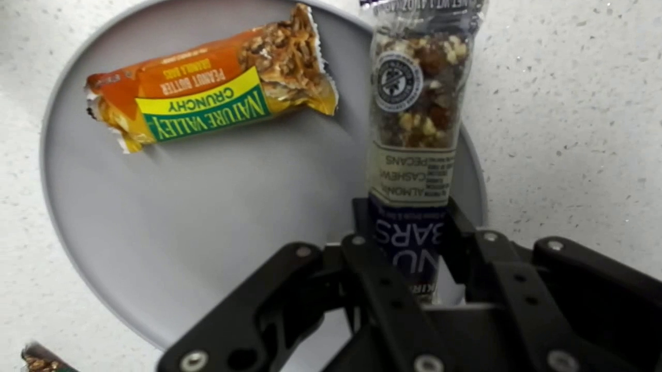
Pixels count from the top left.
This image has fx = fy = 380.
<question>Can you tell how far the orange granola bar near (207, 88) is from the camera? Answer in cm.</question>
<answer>18.1 cm</answer>
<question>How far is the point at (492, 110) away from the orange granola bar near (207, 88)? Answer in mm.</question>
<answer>144 mm</answer>
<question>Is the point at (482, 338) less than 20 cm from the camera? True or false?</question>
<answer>true</answer>
